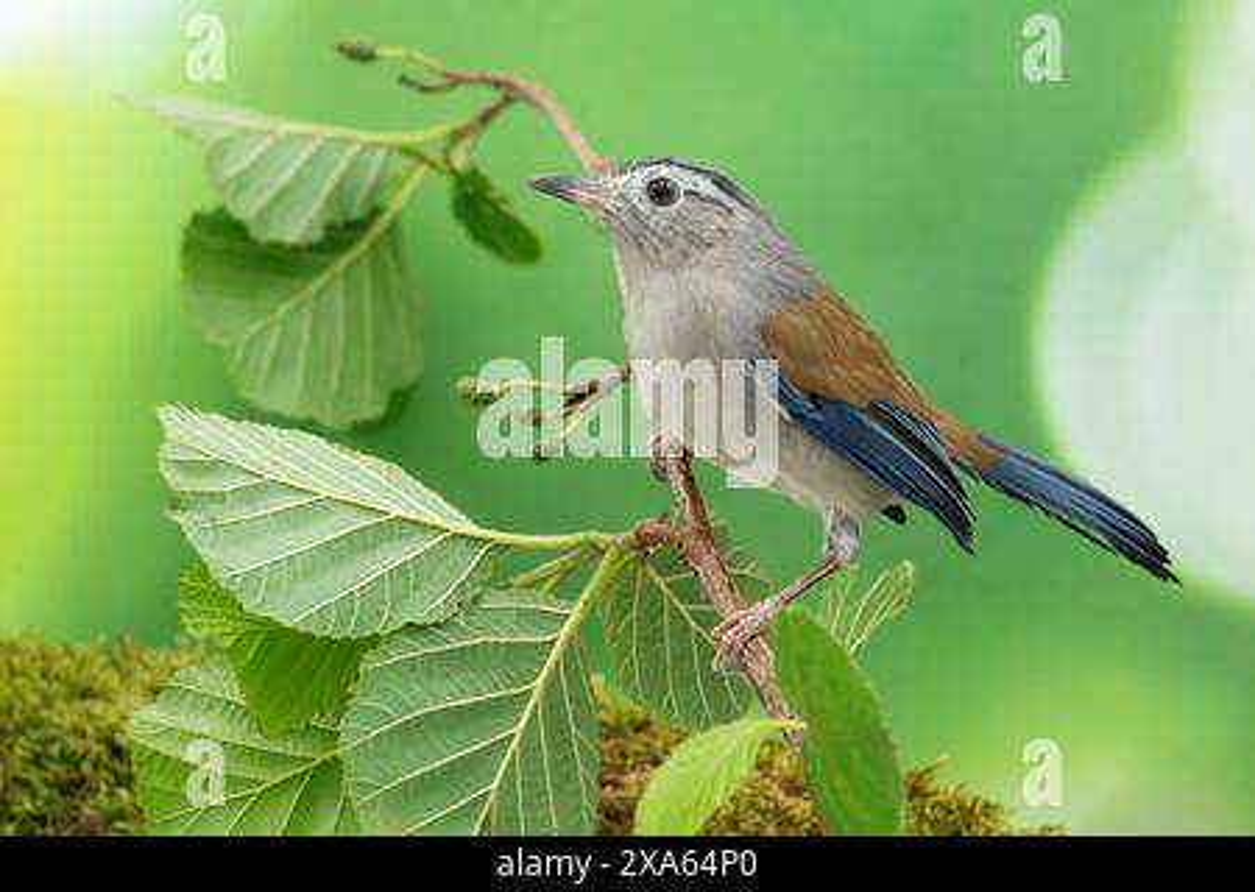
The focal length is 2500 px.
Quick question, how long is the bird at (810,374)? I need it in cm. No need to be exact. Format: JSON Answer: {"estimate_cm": 15}
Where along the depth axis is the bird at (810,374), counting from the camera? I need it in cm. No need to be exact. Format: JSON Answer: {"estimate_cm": 49}
